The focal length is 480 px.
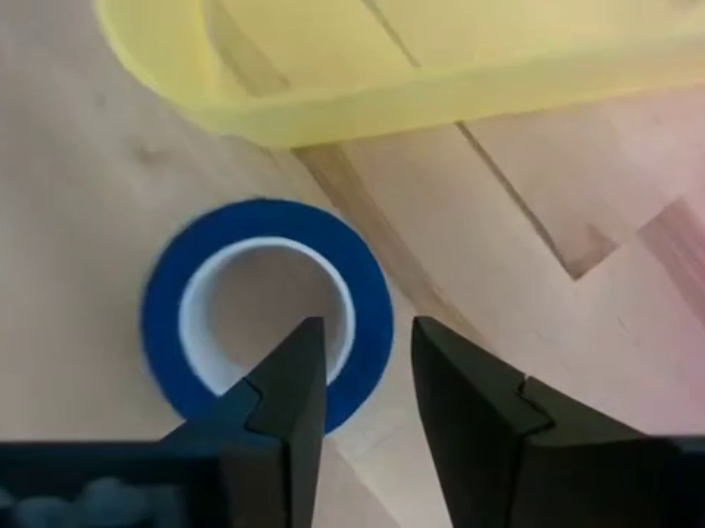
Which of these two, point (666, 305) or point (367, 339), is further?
point (666, 305)

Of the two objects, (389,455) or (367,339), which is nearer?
(367,339)

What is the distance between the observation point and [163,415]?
5.44 inches

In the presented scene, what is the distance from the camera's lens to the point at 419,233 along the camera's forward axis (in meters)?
0.143

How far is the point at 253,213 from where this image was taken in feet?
0.393

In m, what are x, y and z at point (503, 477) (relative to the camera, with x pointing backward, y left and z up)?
(-0.070, -0.022, -0.031)

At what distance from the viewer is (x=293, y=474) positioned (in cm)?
6.1

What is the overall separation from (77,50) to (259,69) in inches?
2.06

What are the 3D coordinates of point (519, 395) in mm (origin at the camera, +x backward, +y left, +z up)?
(-72, -25, -20)

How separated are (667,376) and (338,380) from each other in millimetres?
106

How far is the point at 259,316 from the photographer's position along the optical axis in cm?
14.0

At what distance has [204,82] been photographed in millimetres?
136

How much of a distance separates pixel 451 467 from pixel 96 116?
0.427 ft

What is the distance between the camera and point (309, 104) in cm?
13.6

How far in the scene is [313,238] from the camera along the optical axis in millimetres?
119

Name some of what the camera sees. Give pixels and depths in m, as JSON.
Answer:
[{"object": "blue tape roll", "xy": [266, 311], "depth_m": 0.140}]

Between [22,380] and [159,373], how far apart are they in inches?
2.02
